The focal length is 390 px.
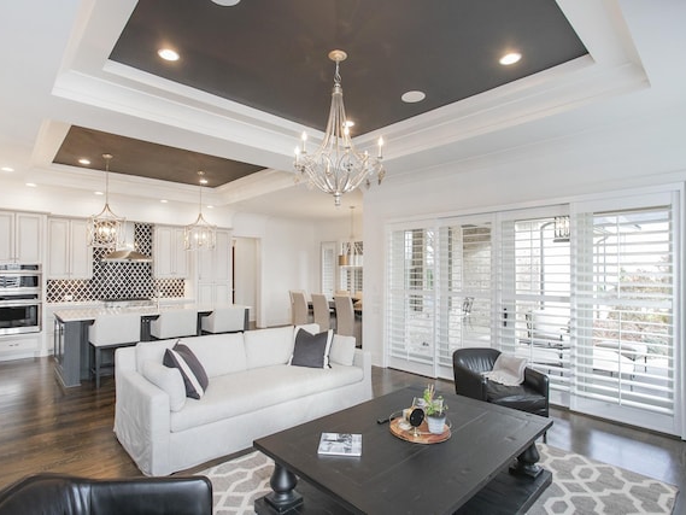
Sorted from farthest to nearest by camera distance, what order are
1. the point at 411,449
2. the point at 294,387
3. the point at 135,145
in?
1. the point at 135,145
2. the point at 294,387
3. the point at 411,449

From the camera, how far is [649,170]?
147 inches

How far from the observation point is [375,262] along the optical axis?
6231 mm

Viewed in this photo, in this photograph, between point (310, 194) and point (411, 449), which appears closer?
point (411, 449)

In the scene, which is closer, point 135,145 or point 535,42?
point 535,42

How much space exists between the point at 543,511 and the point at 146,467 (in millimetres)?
2678

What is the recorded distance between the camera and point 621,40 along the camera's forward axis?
2.77 meters

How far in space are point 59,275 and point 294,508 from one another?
6764mm

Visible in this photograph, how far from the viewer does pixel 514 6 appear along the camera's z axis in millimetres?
2511

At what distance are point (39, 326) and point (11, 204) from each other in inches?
82.9

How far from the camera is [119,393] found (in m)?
3.32

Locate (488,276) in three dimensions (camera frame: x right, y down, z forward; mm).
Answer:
(1839, 244, 4958)

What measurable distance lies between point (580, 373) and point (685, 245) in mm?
1548

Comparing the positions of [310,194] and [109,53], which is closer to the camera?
[109,53]

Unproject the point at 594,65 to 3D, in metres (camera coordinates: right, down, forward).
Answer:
(2.00, -1.52, 3.14)

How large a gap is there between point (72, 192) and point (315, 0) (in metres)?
6.55

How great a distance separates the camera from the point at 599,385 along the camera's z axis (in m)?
3.99

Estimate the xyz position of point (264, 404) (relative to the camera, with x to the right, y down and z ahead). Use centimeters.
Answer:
(-68, 127, 334)

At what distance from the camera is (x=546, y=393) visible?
11.4 ft

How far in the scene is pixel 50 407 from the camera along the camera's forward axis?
13.7 feet

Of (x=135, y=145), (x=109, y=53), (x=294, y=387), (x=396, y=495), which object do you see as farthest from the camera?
(x=135, y=145)

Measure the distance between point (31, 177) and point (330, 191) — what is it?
5861 mm

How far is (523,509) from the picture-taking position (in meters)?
2.36
